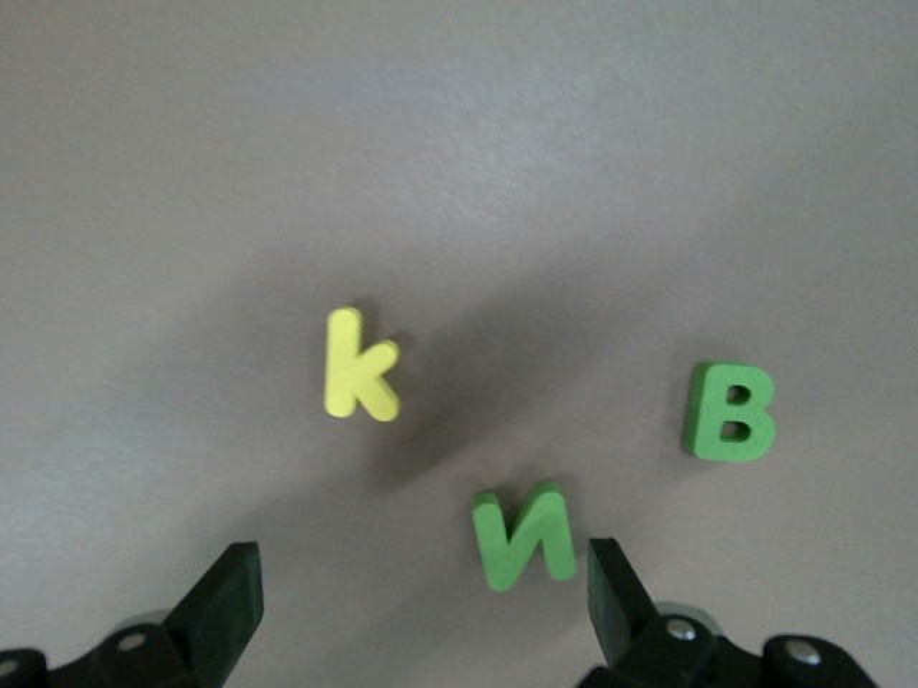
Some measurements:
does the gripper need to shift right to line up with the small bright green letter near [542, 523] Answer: Yes.
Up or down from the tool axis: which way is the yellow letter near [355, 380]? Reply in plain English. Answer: In the end effector's frame, pointing straight at the yellow letter near [355, 380] requires the gripper to move up.
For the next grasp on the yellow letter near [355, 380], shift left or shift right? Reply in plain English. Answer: Compared with the jaws, the yellow letter near [355, 380] is off to the left.
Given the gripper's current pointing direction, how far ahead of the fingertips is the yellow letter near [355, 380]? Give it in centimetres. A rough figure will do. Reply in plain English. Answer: The forward distance from the fingertips along the approach axis to the yellow letter near [355, 380] is 1 cm.
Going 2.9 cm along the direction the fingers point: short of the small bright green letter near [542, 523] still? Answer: No.
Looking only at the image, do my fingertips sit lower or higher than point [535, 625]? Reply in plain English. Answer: The fingertips are higher in the image.
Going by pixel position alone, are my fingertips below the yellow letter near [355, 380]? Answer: Yes.
